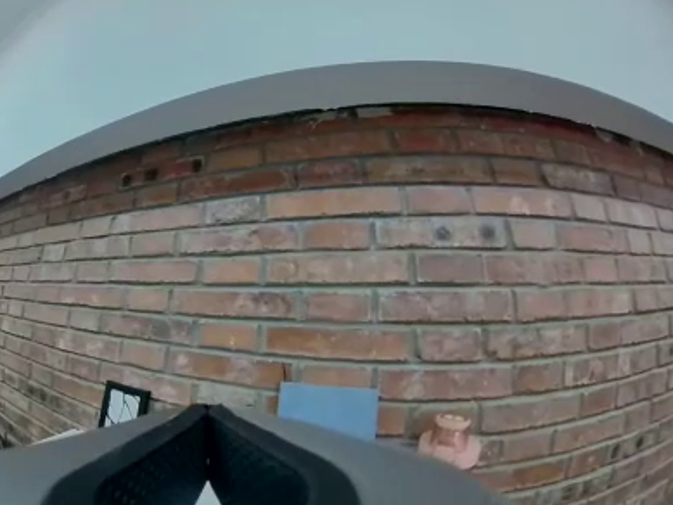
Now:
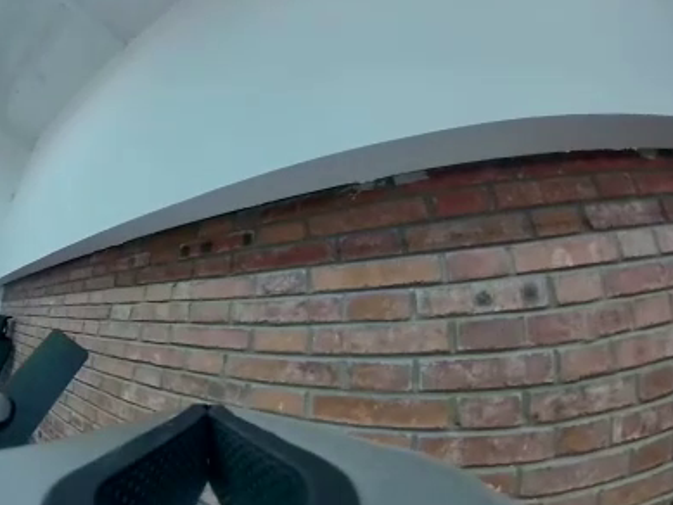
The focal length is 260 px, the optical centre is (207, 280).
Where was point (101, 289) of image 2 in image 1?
[31, 230]
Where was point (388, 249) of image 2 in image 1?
[347, 179]
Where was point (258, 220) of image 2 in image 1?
[209, 146]
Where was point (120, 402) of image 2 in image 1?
[55, 352]
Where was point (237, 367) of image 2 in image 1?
[184, 302]
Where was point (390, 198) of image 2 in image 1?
[351, 129]
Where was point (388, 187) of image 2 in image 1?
[350, 119]
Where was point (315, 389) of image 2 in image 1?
[269, 322]
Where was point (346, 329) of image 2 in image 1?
[302, 258]
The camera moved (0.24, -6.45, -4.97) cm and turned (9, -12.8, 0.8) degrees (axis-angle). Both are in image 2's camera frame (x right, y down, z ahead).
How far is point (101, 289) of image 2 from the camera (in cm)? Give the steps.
Match in image 1: (31, 230)
Lens distortion: too large to triangulate
Depth by eye ≈ 94.2 cm
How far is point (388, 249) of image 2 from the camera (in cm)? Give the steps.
Match in image 1: (347, 179)
Lens distortion: too large to triangulate
Depth by eye ≈ 41.2 cm
